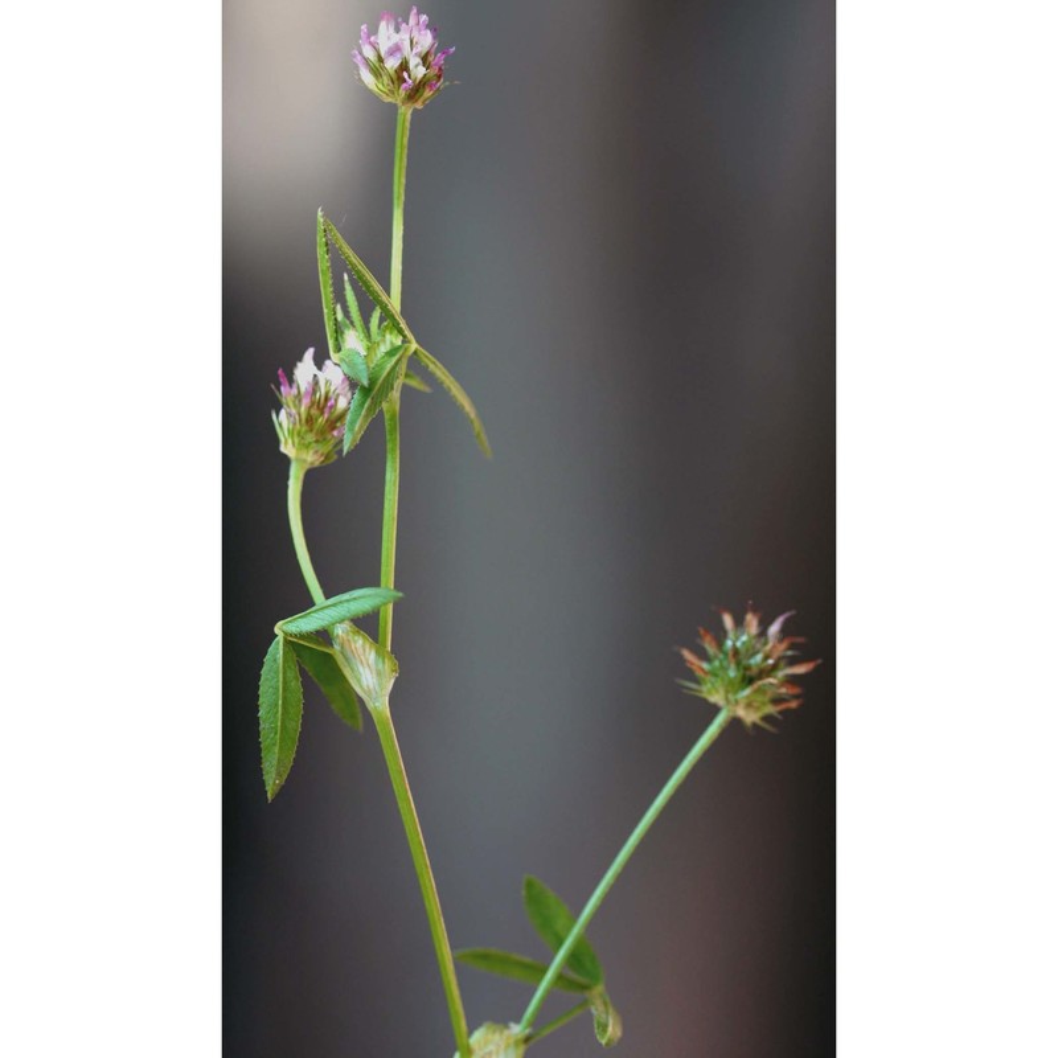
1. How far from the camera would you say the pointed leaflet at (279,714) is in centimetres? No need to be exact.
15 cm
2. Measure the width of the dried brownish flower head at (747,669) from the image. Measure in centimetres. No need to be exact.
1 cm
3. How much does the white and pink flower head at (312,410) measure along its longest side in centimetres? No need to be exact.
1 cm
